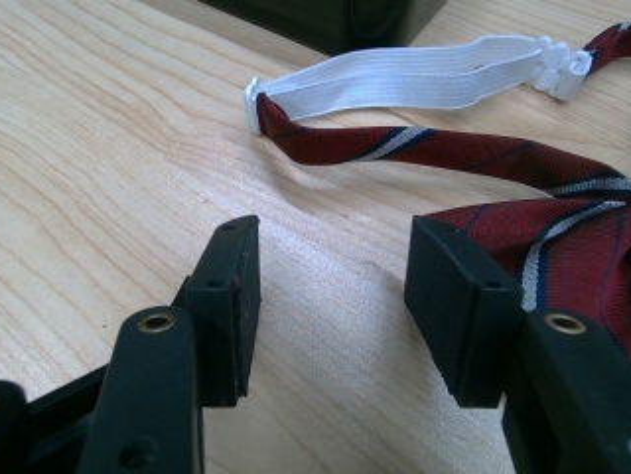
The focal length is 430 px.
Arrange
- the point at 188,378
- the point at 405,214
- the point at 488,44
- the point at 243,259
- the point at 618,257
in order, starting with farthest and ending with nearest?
the point at 488,44, the point at 405,214, the point at 618,257, the point at 243,259, the point at 188,378

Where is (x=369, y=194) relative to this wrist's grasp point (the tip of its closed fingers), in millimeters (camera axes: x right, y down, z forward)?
(11, -19, 15)

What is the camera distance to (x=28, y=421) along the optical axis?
0.179 feet

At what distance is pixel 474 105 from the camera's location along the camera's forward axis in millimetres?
147

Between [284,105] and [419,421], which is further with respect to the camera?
[284,105]

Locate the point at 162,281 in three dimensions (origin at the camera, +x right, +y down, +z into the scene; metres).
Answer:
(-0.040, 0.012, 0.112)

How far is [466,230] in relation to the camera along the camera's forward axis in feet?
0.321

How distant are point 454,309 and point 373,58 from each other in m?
0.099

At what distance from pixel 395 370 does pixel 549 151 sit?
2.92 inches

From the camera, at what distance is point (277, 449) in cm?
9.4

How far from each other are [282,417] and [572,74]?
137 millimetres

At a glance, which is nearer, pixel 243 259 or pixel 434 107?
pixel 243 259

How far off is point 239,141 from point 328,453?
92mm

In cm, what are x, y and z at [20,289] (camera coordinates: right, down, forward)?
(-7.8, 1.4, 10.9)

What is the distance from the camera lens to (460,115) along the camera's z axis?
145 millimetres

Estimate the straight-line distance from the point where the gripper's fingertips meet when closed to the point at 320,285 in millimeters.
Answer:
7

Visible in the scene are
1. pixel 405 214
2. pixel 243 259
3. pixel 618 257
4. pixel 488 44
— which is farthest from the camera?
pixel 488 44

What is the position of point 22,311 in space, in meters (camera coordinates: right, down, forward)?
(-0.075, 0.019, 0.106)

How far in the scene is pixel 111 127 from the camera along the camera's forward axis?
13.7 centimetres

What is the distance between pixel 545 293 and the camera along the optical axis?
0.087m

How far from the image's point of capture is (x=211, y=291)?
67 millimetres

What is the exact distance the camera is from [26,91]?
0.145 meters

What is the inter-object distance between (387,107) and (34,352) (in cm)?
12.5

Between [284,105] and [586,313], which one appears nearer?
[586,313]

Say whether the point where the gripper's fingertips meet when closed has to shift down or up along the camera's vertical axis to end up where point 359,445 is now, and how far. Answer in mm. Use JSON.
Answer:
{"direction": "down", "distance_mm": 39}

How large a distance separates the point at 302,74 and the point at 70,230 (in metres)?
0.083

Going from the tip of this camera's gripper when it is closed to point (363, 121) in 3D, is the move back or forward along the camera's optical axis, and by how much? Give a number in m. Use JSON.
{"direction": "forward", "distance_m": 0.029}
